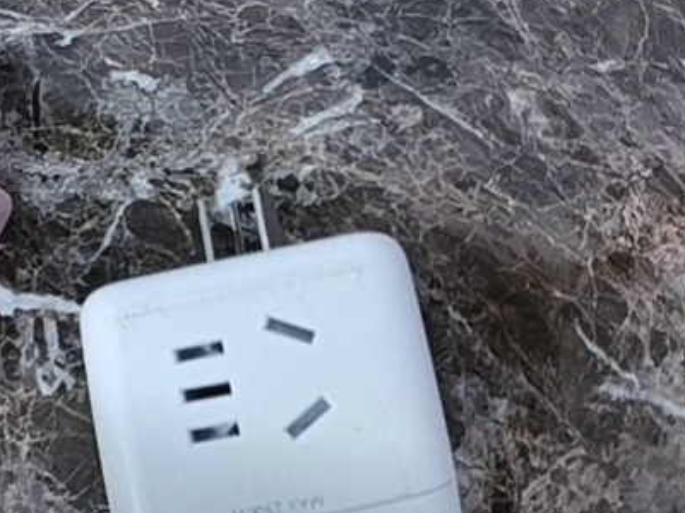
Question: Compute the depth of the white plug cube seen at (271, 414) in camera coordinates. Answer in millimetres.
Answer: Somewhere near 85 mm.

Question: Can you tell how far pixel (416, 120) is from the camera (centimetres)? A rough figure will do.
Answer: Maybe 16 cm.

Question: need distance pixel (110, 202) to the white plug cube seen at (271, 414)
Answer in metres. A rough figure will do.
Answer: It comes to 0.09 m.

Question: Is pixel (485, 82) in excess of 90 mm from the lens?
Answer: yes

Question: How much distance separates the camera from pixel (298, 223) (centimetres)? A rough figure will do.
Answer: 15 cm, roughly.

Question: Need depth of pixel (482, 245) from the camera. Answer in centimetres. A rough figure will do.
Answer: Close to 15 cm.

